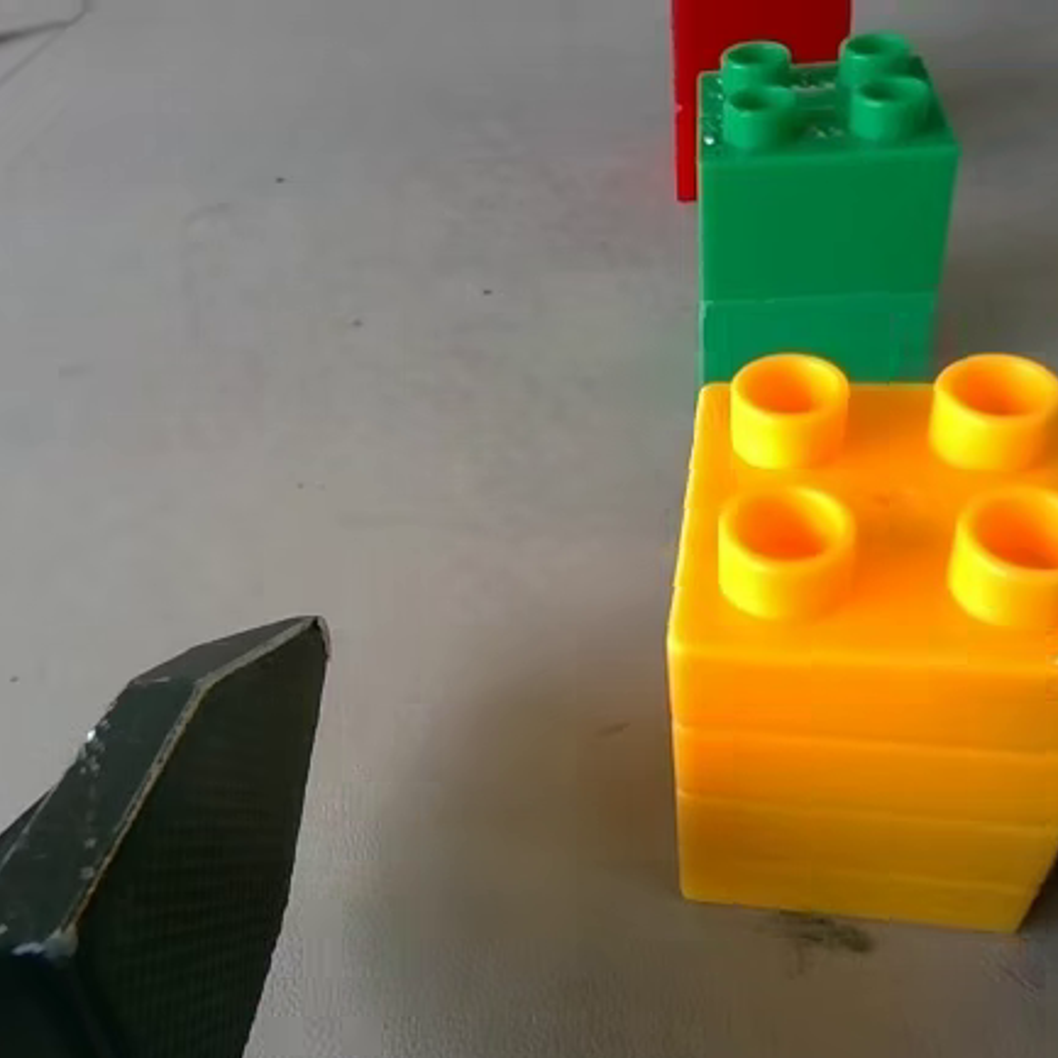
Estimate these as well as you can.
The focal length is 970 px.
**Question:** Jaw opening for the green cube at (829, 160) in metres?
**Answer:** It measures about 0.03 meters.

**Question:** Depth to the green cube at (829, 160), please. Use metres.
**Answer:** That's 0.11 meters.

